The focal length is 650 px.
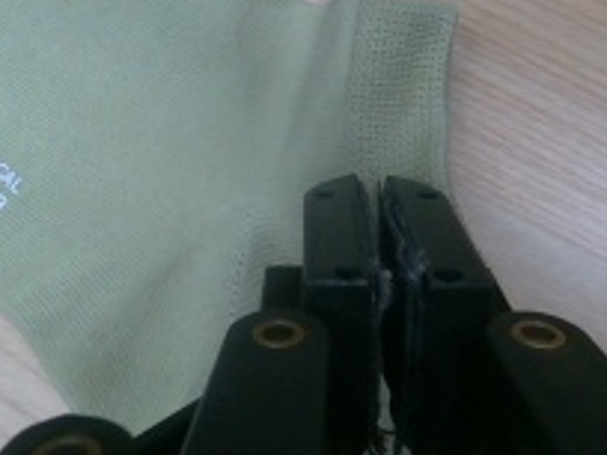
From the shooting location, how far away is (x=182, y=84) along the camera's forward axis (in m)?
0.120

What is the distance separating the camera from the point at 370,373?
0.078 meters

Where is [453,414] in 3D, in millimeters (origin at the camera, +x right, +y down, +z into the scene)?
(18, 23, 79)

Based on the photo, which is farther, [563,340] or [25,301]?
[25,301]

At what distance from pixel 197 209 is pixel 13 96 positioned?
4.1 centimetres

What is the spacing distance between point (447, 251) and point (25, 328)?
0.075 m

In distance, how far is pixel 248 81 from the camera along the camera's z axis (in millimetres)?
120

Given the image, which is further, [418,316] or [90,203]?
[90,203]

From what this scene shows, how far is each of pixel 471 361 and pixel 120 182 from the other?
0.071 m

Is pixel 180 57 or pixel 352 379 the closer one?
pixel 352 379

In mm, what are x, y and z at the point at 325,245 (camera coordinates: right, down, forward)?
(3, 2, 82)

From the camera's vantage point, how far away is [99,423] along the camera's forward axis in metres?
0.062

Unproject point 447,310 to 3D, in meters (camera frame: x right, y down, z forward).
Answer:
(0.016, 0.009, 0.074)

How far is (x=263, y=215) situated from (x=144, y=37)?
46 millimetres

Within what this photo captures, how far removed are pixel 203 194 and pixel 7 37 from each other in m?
0.049

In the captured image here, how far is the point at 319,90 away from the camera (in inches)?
4.18

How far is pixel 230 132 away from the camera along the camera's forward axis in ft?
0.390

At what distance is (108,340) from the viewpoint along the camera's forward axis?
112 millimetres

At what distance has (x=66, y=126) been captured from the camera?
0.388 feet

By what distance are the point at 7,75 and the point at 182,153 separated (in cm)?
3.6

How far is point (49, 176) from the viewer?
0.384 ft
